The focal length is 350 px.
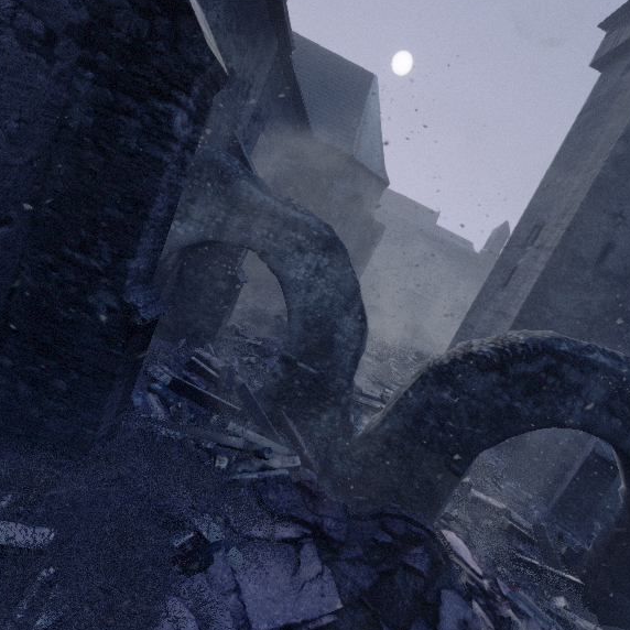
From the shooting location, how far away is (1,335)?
4079mm

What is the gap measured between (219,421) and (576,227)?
441 inches

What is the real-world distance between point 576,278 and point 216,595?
1192cm

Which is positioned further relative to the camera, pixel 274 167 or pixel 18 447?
pixel 274 167

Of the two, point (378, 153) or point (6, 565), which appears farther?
point (378, 153)

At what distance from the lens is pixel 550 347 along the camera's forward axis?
16.3ft

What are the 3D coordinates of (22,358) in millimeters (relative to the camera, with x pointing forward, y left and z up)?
(4121, 3293, -482)

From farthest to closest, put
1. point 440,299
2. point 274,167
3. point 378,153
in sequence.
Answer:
point 440,299 → point 378,153 → point 274,167

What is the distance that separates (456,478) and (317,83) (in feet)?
58.3

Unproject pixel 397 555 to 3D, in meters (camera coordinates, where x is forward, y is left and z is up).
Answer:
(4.54, -1.04, -3.03)

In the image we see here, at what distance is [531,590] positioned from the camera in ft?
19.1

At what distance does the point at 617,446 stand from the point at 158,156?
23.1ft

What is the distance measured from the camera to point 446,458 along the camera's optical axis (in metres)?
5.42

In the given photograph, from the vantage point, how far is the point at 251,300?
13.6 meters

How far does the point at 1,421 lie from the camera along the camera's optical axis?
4.30m

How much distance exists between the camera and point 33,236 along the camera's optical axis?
3.82 m

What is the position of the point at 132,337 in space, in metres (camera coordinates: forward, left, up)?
(4.08, 2.06, -0.25)

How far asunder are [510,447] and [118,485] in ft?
38.1

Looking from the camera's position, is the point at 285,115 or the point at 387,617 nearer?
the point at 387,617

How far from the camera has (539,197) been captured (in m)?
12.6

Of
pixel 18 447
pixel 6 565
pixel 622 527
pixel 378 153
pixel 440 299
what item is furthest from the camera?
pixel 440 299

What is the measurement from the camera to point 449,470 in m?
5.44

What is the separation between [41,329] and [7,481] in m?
1.55
